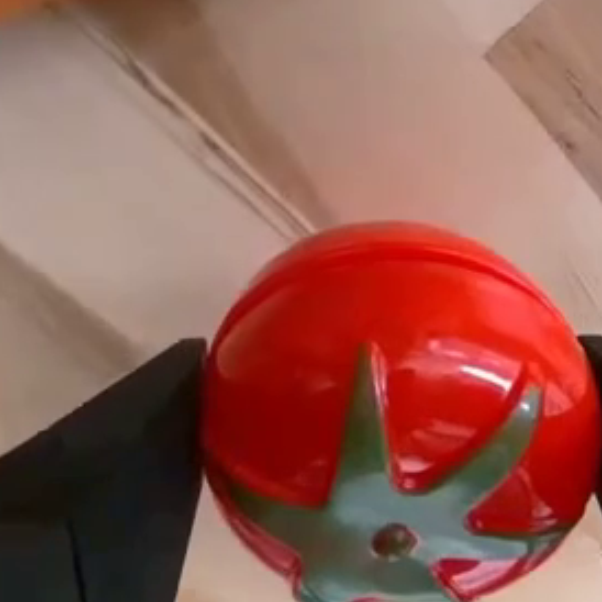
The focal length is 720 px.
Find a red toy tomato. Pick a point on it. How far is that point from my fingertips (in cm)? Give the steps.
Where the fingertips would meet: pixel (403, 367), depth: about 10.9 cm
Red toy tomato: pixel (403, 418), depth: about 8.0 cm
Ahead = object depth - fingertip depth = 8.0 - 10.9 = -2.9 cm
Right of the fingertips: about -0.3 cm
Down from the fingertips: about 0.1 cm
Total distance = sqrt(ahead^2 + right^2 + down^2) = sqrt((-2.9)^2 + (-0.3)^2 + 0.1^2) = 2.9 cm
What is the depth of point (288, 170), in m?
0.133
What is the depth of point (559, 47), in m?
0.127
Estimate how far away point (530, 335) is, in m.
0.085
